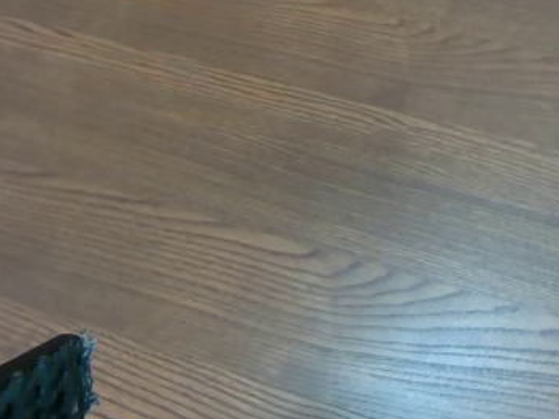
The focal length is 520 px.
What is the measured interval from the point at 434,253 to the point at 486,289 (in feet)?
0.178

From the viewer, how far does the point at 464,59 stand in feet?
1.730

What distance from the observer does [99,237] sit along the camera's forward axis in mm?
489

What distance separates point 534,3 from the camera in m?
0.549

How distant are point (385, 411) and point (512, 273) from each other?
161mm

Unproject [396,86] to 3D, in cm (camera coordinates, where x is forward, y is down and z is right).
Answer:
(52.2, -12.8, 12.2)

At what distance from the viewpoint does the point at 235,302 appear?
0.453 meters

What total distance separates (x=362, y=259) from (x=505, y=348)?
0.140 m

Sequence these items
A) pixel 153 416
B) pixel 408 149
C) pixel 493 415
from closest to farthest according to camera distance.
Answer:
pixel 493 415
pixel 153 416
pixel 408 149

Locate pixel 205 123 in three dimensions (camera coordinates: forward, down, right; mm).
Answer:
(527, -87, -73)

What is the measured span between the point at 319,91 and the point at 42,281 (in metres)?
0.313

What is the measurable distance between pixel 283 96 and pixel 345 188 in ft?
0.401

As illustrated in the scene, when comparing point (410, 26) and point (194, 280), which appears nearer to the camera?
point (194, 280)

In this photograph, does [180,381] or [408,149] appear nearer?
[180,381]

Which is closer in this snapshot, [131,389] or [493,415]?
[493,415]

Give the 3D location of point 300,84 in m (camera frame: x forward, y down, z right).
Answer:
(0.534, -0.130, 0.023)

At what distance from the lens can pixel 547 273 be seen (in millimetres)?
433

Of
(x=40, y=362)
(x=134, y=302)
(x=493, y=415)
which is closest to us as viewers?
(x=40, y=362)

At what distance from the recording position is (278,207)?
483 millimetres

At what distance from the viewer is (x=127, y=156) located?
0.520 metres

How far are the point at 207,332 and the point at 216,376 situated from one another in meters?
0.037

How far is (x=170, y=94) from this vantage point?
544mm

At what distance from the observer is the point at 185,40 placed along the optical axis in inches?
22.51
